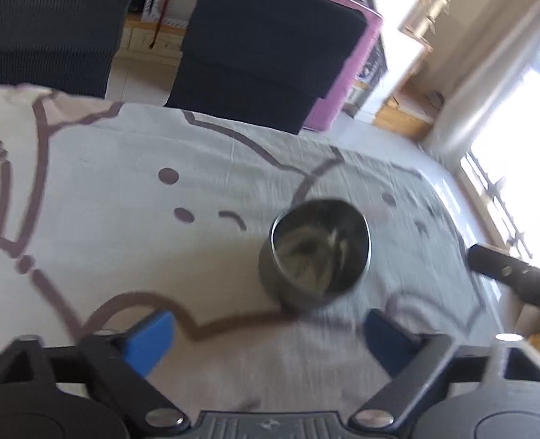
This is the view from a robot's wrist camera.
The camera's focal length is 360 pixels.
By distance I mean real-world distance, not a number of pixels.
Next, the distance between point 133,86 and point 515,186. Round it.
About 2.6 m
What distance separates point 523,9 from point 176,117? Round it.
About 2.8 m
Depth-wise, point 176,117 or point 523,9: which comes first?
Point 176,117
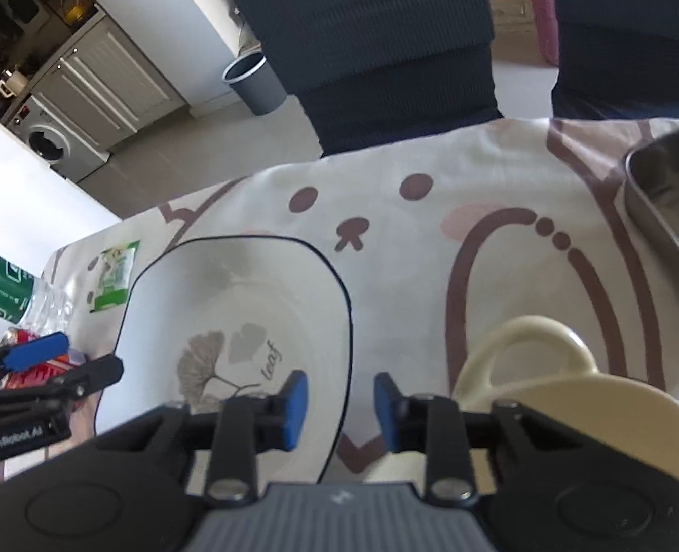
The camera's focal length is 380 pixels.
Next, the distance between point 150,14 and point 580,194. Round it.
About 2.0 m
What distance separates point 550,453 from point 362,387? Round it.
About 0.2 m
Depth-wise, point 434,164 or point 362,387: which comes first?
Point 362,387
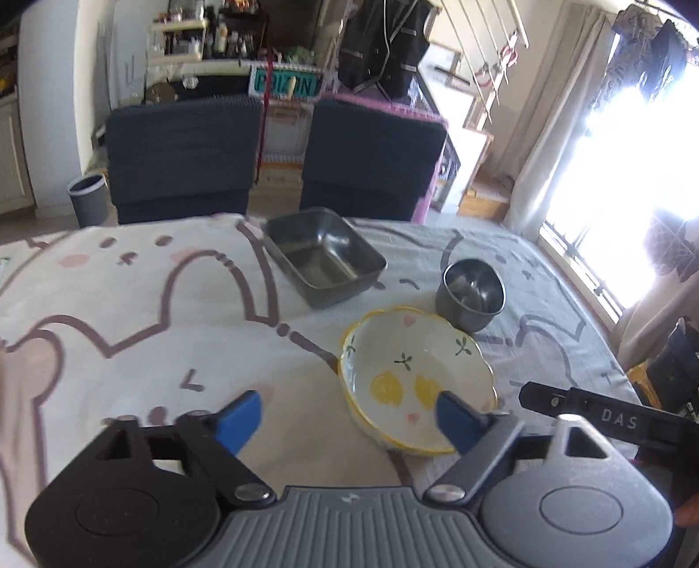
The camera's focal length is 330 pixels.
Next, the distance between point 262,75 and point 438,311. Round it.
About 1.7 m
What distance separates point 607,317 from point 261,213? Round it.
About 2.5 m
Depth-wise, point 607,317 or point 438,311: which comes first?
Point 438,311
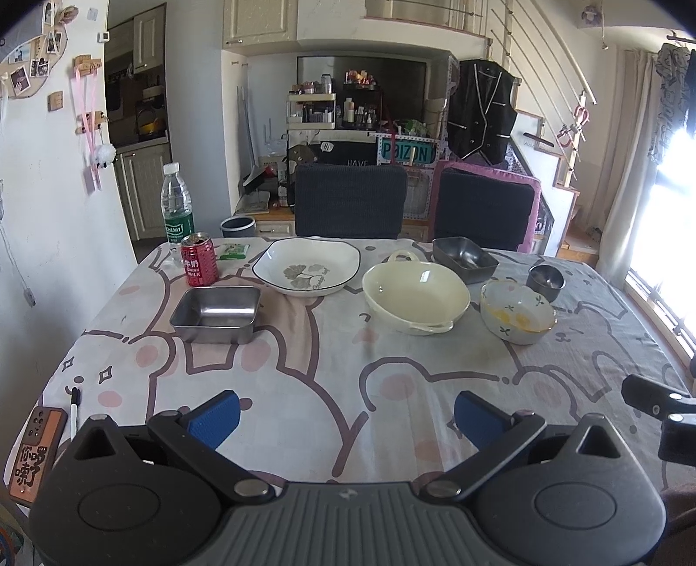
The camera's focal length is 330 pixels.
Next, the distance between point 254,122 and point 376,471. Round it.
About 2.6 m
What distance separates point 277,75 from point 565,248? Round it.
About 2.7 m
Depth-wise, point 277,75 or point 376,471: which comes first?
Point 376,471
